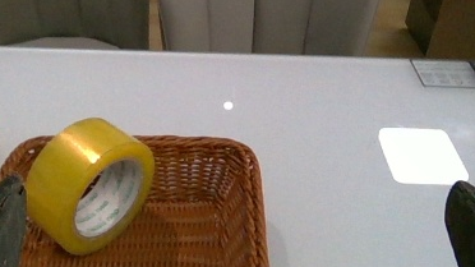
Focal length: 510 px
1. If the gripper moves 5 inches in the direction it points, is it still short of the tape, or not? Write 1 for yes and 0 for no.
1
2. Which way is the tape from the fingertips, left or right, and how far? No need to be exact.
left 4 inches
